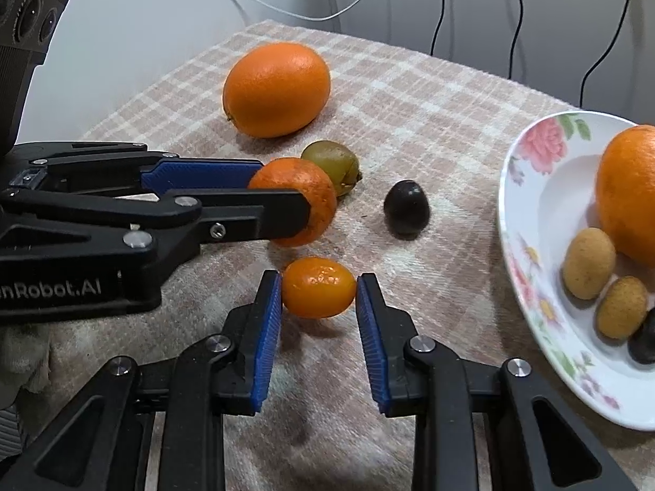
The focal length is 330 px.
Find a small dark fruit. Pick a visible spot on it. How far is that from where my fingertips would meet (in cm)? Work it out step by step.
Where the fingertips would meet: pixel (318, 289), depth ≈ 12.9 cm
Small dark fruit: pixel (406, 205), depth ≈ 15.0 cm
Forward = object depth − fingertip depth = 15.0 − 12.9 = 2.1 cm
Right of the fingertips ≈ 4.1 cm
Down from the fingertips ≈ -3.4 cm
Straight-line distance = √(forward² + right² + down²) = √(2.1² + 4.1² + (-3.4)²) = 5.7 cm
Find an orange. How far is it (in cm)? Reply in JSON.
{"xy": [276, 90], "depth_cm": 19.5}
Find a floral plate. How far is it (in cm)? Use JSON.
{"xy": [550, 164], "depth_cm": 14.1}
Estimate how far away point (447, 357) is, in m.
0.072
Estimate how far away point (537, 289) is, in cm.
9.9
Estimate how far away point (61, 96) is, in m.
0.279
